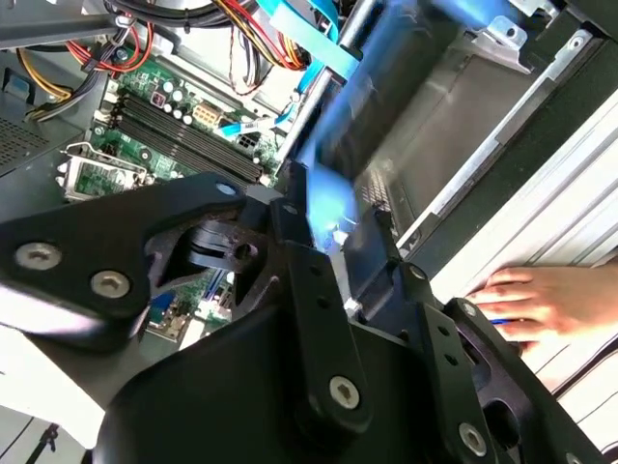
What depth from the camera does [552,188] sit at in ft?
1.172

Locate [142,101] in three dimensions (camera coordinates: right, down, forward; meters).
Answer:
(-0.138, -0.108, 0.319)

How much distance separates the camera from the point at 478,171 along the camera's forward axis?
0.584ft

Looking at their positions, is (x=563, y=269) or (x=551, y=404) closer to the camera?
(x=551, y=404)

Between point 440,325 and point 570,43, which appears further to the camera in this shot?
point 570,43

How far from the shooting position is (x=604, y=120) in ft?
1.057

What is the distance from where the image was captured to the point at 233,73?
31.3 centimetres

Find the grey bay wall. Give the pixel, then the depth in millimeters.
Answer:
(454, 116), 271 millimeters

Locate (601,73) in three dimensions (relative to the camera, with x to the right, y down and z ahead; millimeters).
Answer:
(117, -62, 150)

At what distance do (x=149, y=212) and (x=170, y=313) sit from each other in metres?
0.377

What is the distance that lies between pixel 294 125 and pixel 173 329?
0.312m

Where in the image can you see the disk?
(386, 97)

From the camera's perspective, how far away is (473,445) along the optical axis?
0.066 metres

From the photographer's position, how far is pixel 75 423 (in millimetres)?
62

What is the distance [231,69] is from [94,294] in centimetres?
28.5

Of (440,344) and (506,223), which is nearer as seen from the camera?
(440,344)

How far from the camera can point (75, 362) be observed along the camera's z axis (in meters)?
0.061

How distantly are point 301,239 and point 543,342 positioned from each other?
15.78 inches

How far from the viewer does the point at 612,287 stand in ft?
1.265
